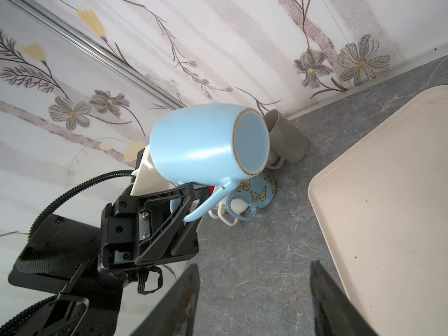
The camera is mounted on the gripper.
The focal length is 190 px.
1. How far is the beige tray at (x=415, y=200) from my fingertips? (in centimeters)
27.7 cm
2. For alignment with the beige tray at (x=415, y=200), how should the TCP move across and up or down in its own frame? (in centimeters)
22.1 cm right and 6.8 cm down
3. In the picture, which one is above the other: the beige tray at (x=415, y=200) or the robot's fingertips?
The beige tray at (x=415, y=200)
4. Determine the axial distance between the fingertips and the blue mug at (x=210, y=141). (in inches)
3.3 in
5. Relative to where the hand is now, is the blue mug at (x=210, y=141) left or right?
Left
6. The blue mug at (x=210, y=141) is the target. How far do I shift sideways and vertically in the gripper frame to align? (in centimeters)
3.4 cm left and 3.5 cm up
